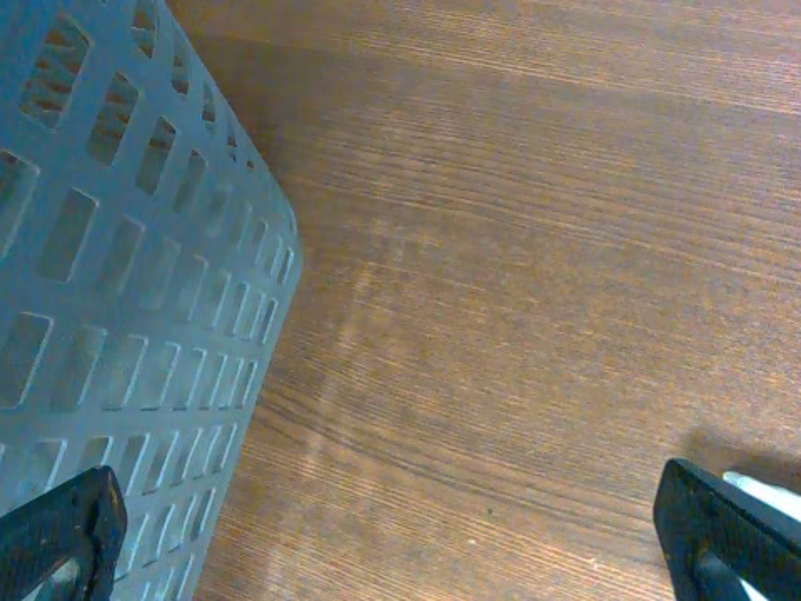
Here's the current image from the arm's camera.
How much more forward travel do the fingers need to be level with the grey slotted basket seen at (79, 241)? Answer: roughly 7.7 centimetres
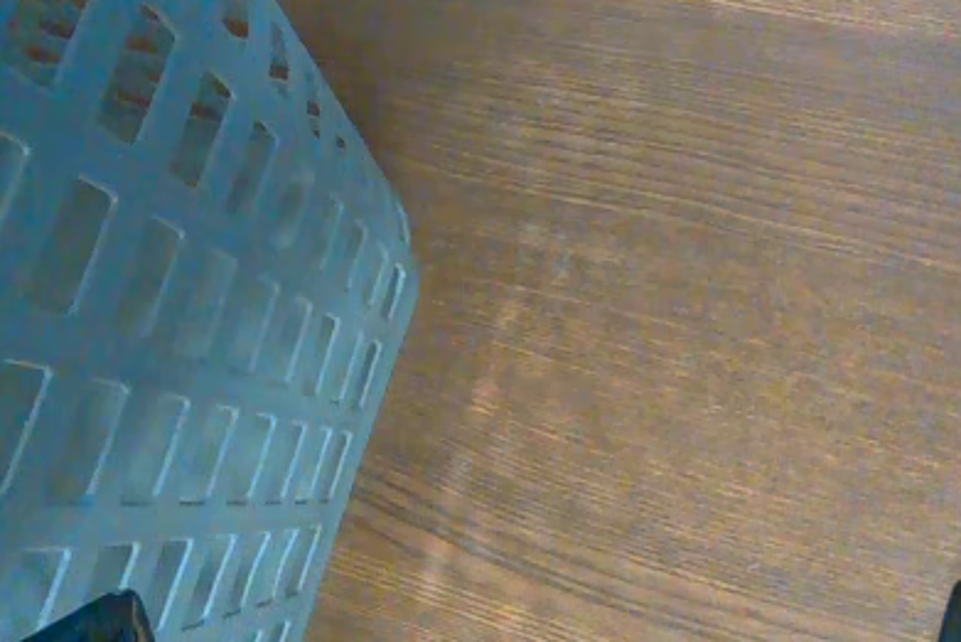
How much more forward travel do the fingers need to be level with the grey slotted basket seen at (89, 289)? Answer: roughly 7.7 centimetres
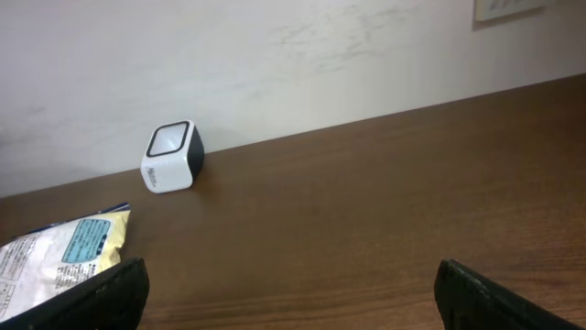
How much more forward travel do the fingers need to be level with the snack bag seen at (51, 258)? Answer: roughly 17.9 centimetres
